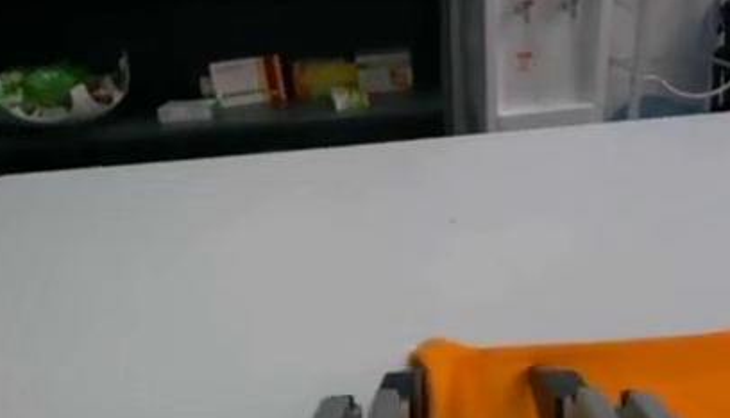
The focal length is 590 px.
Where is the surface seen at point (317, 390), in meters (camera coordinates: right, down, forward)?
(-0.018, 0.072, 0.234)

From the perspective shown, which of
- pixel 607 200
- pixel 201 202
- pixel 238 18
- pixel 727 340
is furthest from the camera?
pixel 238 18

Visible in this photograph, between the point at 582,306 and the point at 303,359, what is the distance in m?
0.12

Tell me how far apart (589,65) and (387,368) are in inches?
51.54

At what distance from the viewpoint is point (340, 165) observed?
415 mm

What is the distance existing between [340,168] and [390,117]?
3.584 feet

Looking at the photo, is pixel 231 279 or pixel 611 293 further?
pixel 231 279

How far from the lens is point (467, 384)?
0.795ft

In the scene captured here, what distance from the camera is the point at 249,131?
1.53 m

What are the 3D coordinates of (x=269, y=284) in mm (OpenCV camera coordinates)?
(-46, 38, 300)

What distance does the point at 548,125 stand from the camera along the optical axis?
4.637 feet

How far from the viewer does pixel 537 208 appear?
331mm

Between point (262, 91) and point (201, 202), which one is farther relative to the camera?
point (262, 91)

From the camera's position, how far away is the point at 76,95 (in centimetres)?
147.0

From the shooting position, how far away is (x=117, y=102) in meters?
1.65

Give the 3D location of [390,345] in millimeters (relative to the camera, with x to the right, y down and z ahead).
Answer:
(12, 58, 249)

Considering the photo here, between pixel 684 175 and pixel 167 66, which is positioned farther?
pixel 167 66

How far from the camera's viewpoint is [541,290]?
26.7 centimetres

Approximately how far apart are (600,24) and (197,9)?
40.01 inches

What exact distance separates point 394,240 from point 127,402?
0.15m

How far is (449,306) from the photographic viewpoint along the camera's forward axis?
266 millimetres

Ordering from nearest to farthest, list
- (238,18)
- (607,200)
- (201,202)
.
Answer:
(607,200) < (201,202) < (238,18)

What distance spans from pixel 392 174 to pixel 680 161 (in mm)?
189
